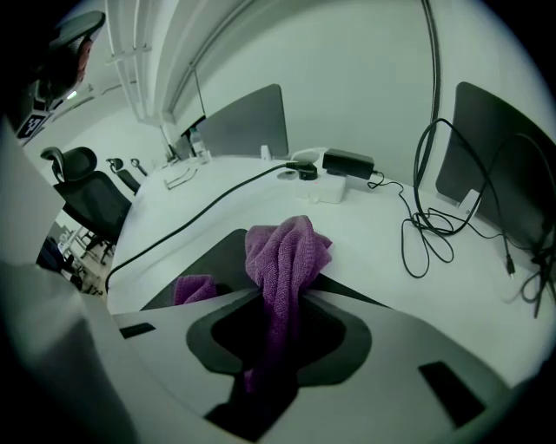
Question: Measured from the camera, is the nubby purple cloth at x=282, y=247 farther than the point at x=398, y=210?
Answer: no

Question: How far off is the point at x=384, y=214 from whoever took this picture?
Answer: Around 17.7 cm.

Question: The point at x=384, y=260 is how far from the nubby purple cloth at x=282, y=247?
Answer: About 11.9 cm.

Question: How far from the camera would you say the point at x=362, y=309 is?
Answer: About 6.1 cm.

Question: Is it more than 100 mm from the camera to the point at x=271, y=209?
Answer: yes

